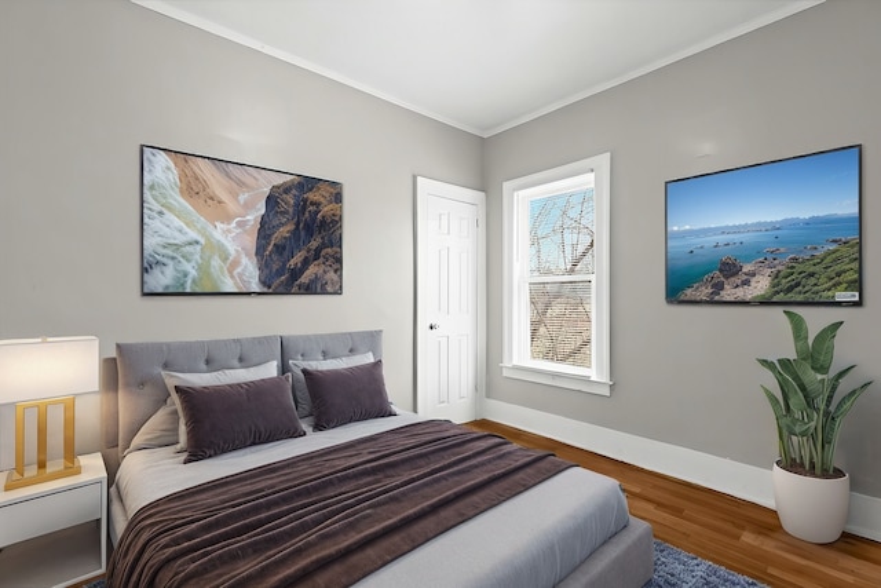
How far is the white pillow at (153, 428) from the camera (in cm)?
222.1
